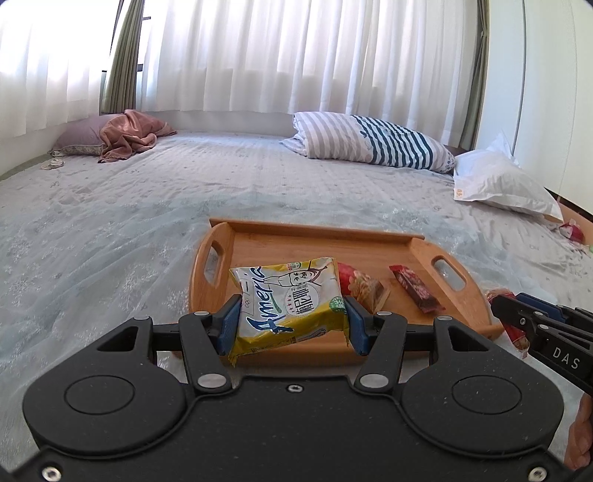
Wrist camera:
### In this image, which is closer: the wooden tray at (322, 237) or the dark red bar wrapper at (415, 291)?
The dark red bar wrapper is nearer.

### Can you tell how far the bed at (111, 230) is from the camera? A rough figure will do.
I'd estimate 0.37 meters.

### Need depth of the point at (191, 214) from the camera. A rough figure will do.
Maybe 0.45 meters.

